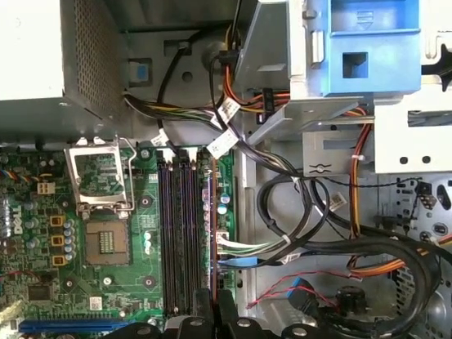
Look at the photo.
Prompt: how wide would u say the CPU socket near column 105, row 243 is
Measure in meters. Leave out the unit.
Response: 0.039

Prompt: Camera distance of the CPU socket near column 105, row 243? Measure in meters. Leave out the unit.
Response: 0.300

